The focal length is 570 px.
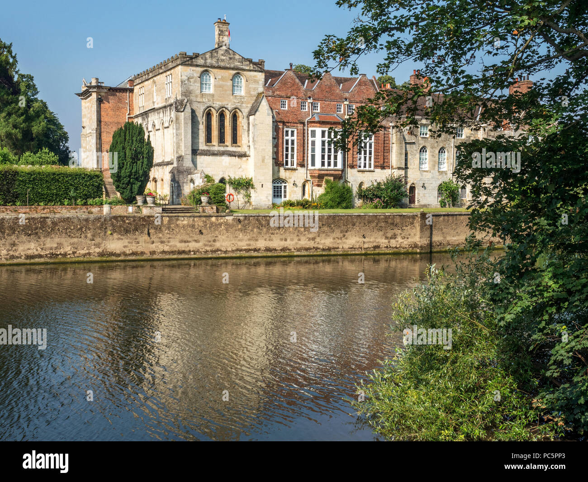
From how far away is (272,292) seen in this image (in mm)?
23969

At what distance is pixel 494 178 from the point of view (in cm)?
978

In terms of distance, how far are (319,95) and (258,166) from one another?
8.84 m

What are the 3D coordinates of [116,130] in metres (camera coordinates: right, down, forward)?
(-13.31, -8.27, 42.78)

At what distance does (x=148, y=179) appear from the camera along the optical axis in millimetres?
45812

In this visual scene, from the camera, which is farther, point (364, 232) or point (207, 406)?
point (364, 232)

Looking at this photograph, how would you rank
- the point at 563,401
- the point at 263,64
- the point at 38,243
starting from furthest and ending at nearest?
the point at 263,64 → the point at 38,243 → the point at 563,401

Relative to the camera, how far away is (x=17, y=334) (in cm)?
1689

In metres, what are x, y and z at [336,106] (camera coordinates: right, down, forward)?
(3.61, -11.35, 48.25)

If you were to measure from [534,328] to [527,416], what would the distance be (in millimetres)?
1733

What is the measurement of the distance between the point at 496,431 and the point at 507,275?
259 centimetres

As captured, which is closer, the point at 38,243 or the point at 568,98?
the point at 568,98

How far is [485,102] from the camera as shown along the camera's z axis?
10391 mm

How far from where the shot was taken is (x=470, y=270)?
12.0 meters

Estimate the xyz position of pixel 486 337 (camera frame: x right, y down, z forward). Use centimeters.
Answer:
(358, 180, 1061)

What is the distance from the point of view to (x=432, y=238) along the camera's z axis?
3841 centimetres

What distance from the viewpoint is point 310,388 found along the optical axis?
1262 centimetres

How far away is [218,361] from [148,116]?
1441 inches

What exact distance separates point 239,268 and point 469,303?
784 inches

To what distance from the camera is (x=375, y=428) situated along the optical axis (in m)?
10.4

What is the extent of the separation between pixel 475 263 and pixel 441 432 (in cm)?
386

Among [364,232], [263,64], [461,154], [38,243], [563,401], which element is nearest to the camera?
[563,401]

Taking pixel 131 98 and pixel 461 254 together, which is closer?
pixel 461 254
